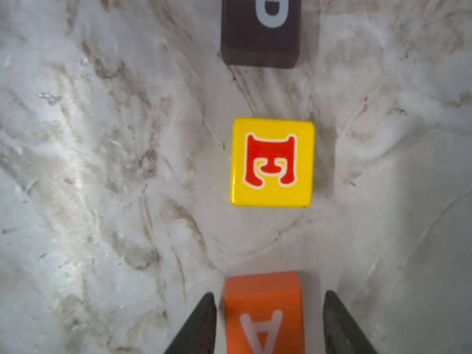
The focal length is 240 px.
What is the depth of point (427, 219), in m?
0.11
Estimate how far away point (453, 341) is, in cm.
11.3
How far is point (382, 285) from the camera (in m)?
0.11
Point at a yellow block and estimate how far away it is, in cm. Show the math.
Position in the image: (271, 145)
Edges: (231, 161), (313, 164)
Span in the image = sqrt((313 - 231)^2 + (164 - 161)^2) = 82 px
Physical span: about 2.8 cm
Distance = focal length * physical span / span in the image = 240 * 2.8 / 82 = 8.2 cm
